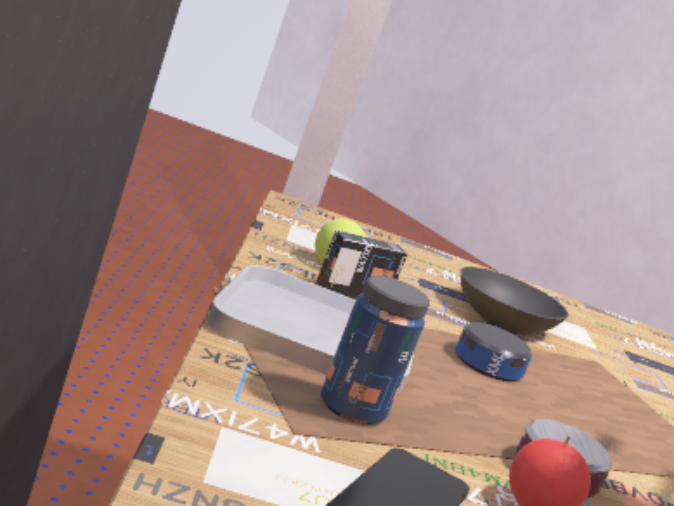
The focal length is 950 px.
Is the camera more than 80 in away from the box near (357, 262)? Answer yes or no.
no
depth from camera for the bowl near (513, 297)
Answer in inches. A rough figure will do. Number only.
52
I'd like the distance from the camera to pixel (371, 380). Answer in inches. A rough figure will do. Number only.
32
which is nearer, pixel (347, 293) or pixel (359, 357)
pixel (359, 357)
Of pixel (356, 411) and pixel (300, 255), which has the smaller depth?
pixel (356, 411)
Tell me the distance between pixel (300, 255) and the bowl near (513, 297). Answer in inches. A rough figure will do. Number only.
12
Please tell me the depth of pixel (335, 368) as seen from the camera. Answer in inches. A rough figure will do. Number only.
32
What's the depth of pixel (461, 357) in this frame in inches? A rough figure will do. Number only.
42
